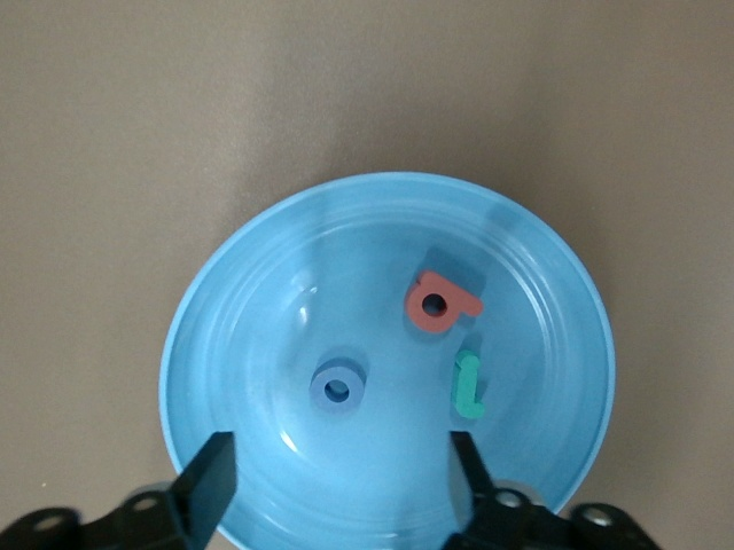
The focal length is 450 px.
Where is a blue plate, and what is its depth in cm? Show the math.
Pixel: (231, 309)
Opposite edges: (162, 361), (614, 361)
Size in the image = 614 - 162 = 452 px
Actual size ≈ 19.2 cm
Depth = focal length * actual size / size in the image = 450 * 19.2 / 452 = 19.1 cm
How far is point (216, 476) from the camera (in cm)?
13.6
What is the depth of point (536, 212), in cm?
20.6
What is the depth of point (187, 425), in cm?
19.6
